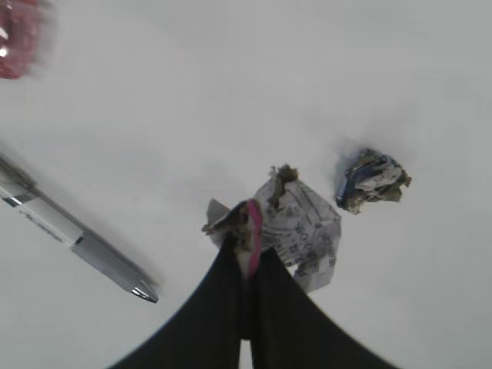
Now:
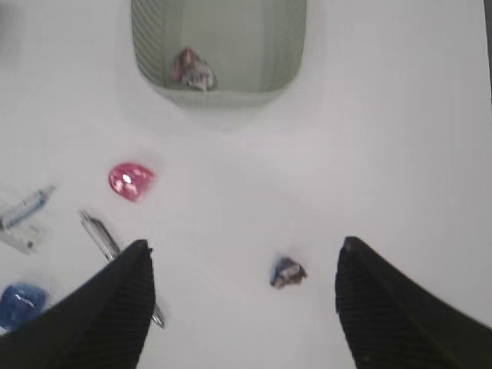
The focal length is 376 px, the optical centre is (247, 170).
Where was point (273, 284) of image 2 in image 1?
[342, 202]
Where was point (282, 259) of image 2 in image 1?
[359, 154]
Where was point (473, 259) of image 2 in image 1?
out of view
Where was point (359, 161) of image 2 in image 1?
out of view
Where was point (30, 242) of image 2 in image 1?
out of view
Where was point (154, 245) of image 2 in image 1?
[94, 160]
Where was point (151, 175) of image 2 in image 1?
[38, 7]
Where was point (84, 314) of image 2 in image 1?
on the gripper
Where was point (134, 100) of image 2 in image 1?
out of view
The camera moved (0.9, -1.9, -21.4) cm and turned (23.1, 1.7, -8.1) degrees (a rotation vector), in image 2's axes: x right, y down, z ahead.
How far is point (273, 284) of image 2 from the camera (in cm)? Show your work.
Same point in image 1: (342, 202)
Lens distortion: small
Without the rotation = (342, 202) rotated by (-23.1, -1.7, 8.1) degrees = (324, 383)
Disparity in y = 383 - 284 = 99 px
Pixels from centre = 383 - 170 = 213 px
Depth = (focal length * move down - pixels from centre * move ahead) / disparity = (376 * (-1.9) - 213 * (-21.4)) / 99 = (-714.4 - (-4558.2)) / 99 = 3843.8 / 99 = 38.8 cm
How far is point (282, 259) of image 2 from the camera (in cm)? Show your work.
Same point in image 1: (359, 154)
Lens distortion: small
Without the rotation = (359, 154) rotated by (-23.1, -1.7, 8.1) degrees = (345, 328)
Disparity in y = 328 - 259 = 69 px
Pixels from centre = 328 - 170 = 158 px
Depth = (focal length * move down - pixels from centre * move ahead) / disparity = (376 * (-1.9) - 158 * (-21.4)) / 69 = (-714.4 - (-3381.2)) / 69 = 2666.8 / 69 = 38.6 cm
